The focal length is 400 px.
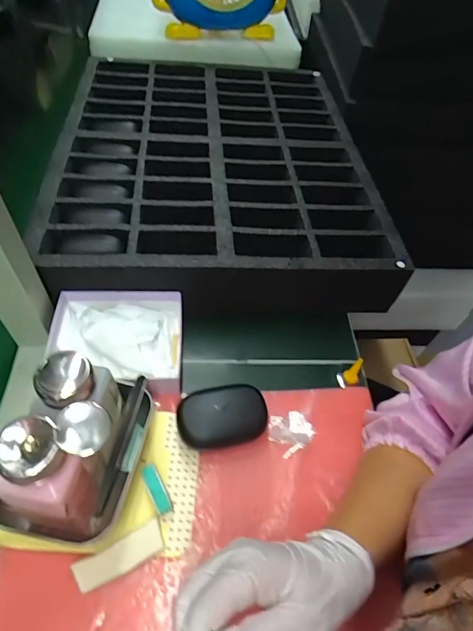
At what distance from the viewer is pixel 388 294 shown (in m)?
0.490

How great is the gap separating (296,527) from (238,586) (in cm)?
12.8

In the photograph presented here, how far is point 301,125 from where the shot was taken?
650mm

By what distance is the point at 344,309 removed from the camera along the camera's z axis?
0.511m

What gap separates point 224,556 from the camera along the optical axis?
254 mm

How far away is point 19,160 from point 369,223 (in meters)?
2.111

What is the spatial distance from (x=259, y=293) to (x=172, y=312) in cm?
10.6

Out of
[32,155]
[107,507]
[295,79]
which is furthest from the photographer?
[32,155]

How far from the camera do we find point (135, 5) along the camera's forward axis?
1026 mm

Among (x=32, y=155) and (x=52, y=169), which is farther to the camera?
(x=32, y=155)

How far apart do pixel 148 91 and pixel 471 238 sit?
736 millimetres

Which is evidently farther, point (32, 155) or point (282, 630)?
point (32, 155)

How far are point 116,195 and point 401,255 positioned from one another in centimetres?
35.3

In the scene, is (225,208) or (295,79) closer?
(225,208)

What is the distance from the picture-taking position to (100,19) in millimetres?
1086

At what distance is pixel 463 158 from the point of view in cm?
69.4

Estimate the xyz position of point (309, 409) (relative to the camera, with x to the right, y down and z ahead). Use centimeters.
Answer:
(7.6, 9.9, 42.3)

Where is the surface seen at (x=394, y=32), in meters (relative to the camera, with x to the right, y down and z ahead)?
(0.258, -0.460, 0.655)

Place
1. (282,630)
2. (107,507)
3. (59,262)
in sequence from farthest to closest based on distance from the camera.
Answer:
(59,262), (107,507), (282,630)

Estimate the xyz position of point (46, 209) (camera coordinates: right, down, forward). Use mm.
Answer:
(-223, -125, 474)

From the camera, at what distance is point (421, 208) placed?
2.670 ft

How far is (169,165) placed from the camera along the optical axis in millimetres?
558

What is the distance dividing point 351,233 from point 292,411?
231 mm
